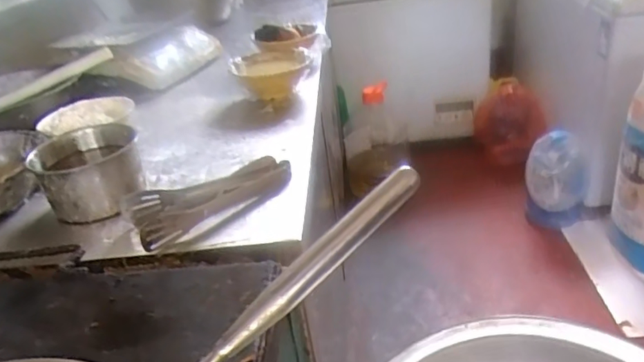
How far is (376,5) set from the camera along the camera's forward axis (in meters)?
2.071

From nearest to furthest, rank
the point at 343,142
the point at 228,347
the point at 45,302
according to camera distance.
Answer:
the point at 228,347
the point at 45,302
the point at 343,142

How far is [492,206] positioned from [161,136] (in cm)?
202.6

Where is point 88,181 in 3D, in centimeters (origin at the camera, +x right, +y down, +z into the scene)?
(-30.6, 0.0, 69.4)

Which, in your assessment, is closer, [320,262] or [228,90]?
[320,262]

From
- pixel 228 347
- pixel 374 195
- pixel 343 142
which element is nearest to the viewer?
pixel 228 347

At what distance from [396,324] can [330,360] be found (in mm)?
275

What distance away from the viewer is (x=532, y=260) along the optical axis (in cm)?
211.8

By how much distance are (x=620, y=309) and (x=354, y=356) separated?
83.7cm

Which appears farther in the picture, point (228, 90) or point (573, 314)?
point (573, 314)

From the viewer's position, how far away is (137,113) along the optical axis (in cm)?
102.6

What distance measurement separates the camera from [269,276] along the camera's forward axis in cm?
54.8

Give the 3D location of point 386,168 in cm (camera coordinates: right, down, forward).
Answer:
(33.3, -6.6, 271.8)

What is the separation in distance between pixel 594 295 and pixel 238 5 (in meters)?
1.627

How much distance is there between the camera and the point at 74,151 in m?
0.757

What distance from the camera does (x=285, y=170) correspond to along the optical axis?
752mm

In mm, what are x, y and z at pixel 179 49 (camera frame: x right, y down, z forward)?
(-339, -313, 1254)

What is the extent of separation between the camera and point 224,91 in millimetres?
1119

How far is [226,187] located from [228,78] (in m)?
0.480

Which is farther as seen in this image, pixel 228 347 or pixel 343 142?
pixel 343 142

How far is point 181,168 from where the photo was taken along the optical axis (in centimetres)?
83.6

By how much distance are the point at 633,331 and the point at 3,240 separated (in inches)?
65.12

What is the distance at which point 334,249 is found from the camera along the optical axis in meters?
0.304
